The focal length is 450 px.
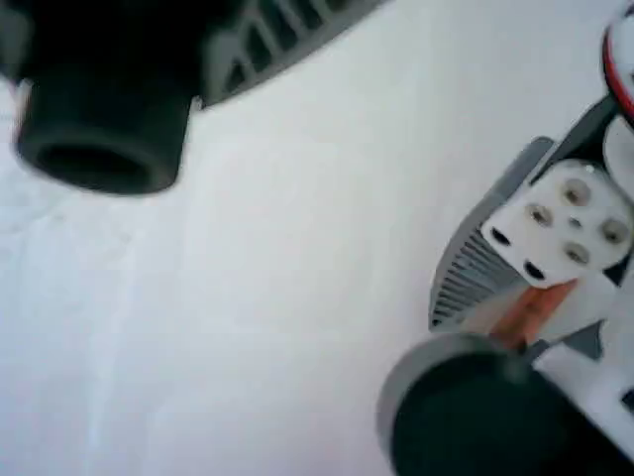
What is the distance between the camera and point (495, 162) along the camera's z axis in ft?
0.884

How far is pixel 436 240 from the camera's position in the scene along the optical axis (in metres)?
0.273

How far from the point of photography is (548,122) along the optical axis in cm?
26.7

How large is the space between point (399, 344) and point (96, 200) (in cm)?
20.6

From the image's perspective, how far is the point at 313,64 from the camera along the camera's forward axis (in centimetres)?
27.0

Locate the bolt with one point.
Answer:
(530, 311)

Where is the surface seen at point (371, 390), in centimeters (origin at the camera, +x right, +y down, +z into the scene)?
(3.8, 9.8, 27.9)

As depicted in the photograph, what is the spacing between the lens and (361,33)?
0.268 metres

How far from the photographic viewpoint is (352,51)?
0.268m

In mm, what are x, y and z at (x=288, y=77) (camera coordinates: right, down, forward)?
(-13, -92, 270)

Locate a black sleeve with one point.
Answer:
(99, 133)

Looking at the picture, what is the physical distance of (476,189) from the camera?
270mm

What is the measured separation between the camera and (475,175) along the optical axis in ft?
0.886
